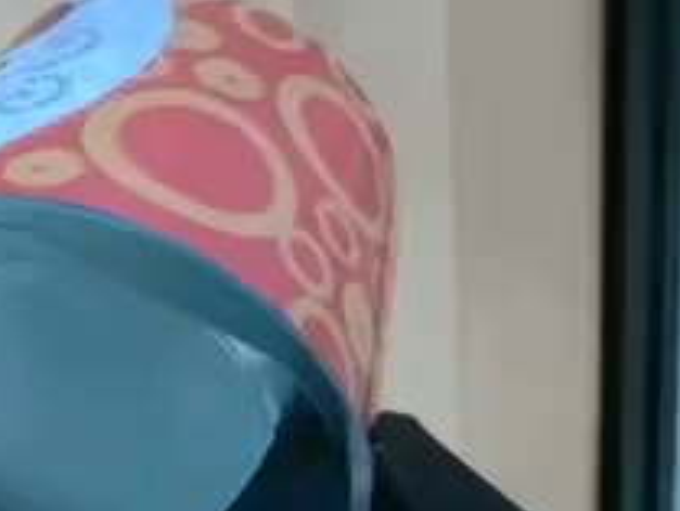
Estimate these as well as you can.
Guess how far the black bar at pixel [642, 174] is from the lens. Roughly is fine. 14in.
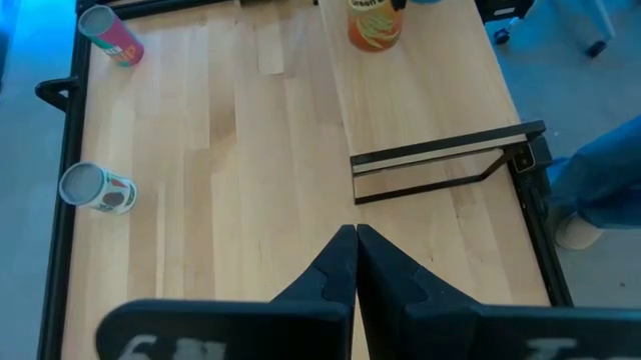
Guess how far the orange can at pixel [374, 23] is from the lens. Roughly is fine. 15in.
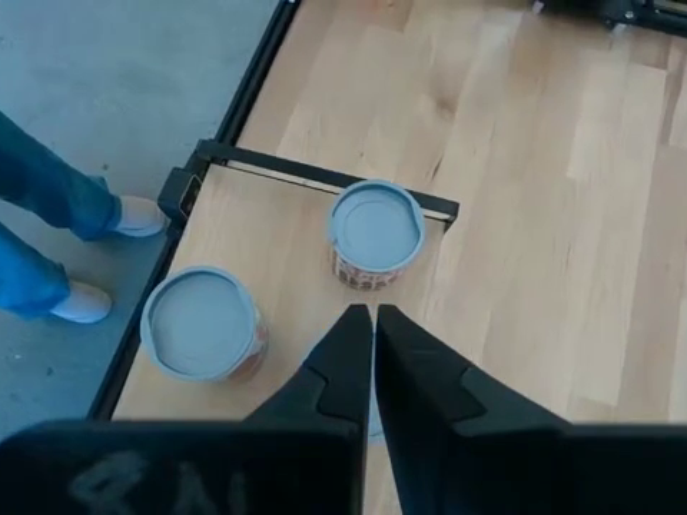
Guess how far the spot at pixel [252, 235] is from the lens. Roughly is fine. 14in.
